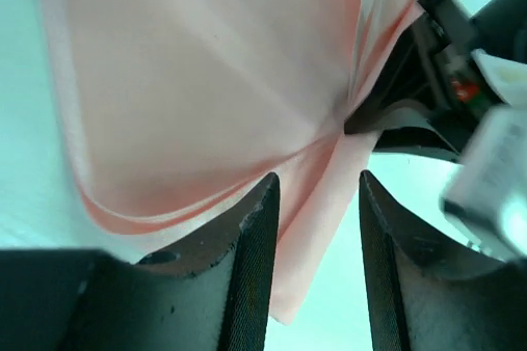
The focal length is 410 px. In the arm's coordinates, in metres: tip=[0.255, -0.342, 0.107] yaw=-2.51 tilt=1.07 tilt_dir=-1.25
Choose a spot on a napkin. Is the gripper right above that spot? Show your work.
Napkin: at (189, 64)
Where the gripper would land: (235, 177)
Gap right in the image ≈ -0.029 m
Gap up in the image ≈ 0.062 m
Image right, in the arm's axes = (cos(yaw), sin(yaw)) = (cos(-2.51), sin(-2.51)) = (-0.807, -0.590)
Image up, in the arm's axes = (-sin(yaw), cos(yaw)) = (0.590, -0.807)
Move = gap right × image right + gap up × image up = -0.029 × (-0.807, -0.590) + 0.062 × (0.590, -0.807) = (0.060, -0.033) m
Target = tip + move = (0.255, -0.342) + (0.060, -0.033) = (0.315, -0.375) m
Length of the move = √(0.060² + (-0.033)²) = 0.068 m
Lined up (within 0.02 m)? 0.068 ≥ 0.02, so no
